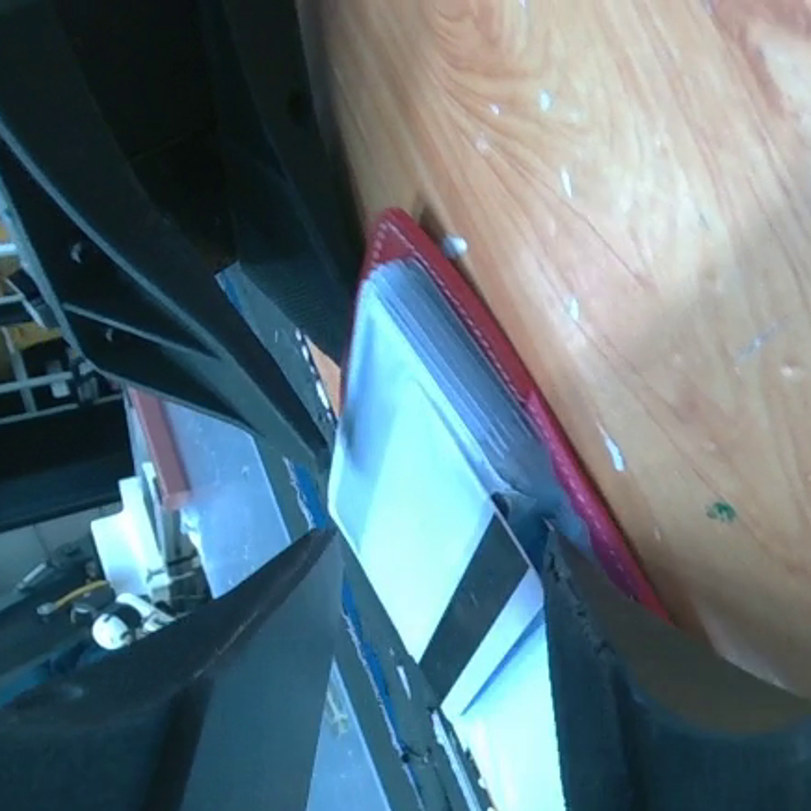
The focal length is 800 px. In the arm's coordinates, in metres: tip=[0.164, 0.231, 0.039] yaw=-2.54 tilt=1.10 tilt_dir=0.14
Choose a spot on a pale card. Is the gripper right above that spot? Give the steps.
Pale card: pixel (482, 592)
Spot straight below the gripper: (504, 525)
Error right in the picture ≈ -0.009 m
Error up in the picture ≈ -0.022 m
Picture right, in the arm's axes = (cos(yaw), sin(yaw)) = (cos(-2.54), sin(-2.54)) = (-0.824, -0.566)
Picture up, in the arm's axes = (-sin(yaw), cos(yaw)) = (0.566, -0.824)
Move = error right × picture right + error up × picture up = -0.009 × (-0.824, -0.566) + (-0.022) × (0.566, -0.824) = (-0.005, 0.023) m
Goal = tip + move = (0.164, 0.231) + (-0.005, 0.023) = (0.159, 0.254) m
Length of the move = √((-0.005)² + 0.023²) = 0.024 m
Lined up (within 0.02 m)? 0.024 ≥ 0.02, so no
